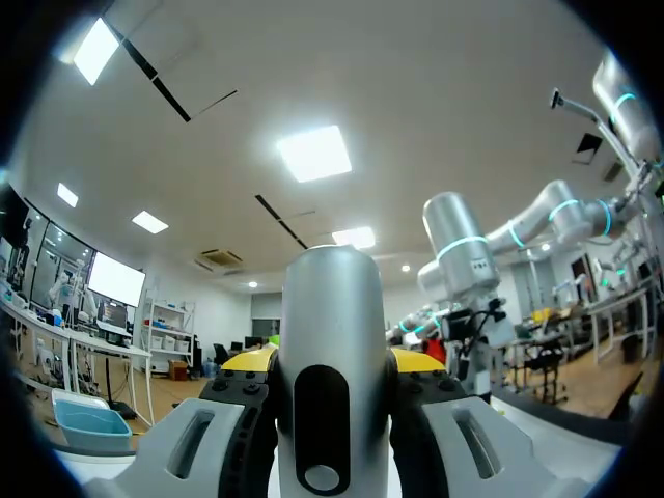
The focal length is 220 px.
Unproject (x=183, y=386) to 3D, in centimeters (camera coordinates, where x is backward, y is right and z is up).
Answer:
(-254.2, -260.6, -218.7)

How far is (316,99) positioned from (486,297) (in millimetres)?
1762

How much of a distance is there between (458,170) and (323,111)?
1.62m

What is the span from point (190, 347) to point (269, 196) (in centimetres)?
383.4

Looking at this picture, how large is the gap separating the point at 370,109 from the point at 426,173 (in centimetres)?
104.0

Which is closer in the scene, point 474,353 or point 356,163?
point 474,353

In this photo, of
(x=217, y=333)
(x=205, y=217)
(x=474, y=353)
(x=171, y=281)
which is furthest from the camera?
(x=217, y=333)

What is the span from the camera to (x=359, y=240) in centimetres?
359.2

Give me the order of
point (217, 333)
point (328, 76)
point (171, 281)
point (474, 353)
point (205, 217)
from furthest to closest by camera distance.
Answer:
point (217, 333), point (171, 281), point (205, 217), point (328, 76), point (474, 353)

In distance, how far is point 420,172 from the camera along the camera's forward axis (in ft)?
7.19

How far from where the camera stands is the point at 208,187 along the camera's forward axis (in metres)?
2.19

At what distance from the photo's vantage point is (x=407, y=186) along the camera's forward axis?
241.0cm

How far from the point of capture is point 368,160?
206.0 cm

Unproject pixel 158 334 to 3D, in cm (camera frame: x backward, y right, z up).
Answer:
(-310.7, -359.0, -155.3)

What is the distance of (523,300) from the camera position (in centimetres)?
416.6

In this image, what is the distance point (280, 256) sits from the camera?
406.9 centimetres

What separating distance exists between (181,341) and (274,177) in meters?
3.95

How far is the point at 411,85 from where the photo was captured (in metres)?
1.25

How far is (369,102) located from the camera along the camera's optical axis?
1434 mm

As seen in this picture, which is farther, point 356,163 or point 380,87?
point 356,163

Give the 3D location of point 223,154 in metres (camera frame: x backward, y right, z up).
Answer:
(-1.803, -1.132, 1.027)

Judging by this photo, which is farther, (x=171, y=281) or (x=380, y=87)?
(x=171, y=281)

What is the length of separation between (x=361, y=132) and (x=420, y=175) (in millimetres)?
902
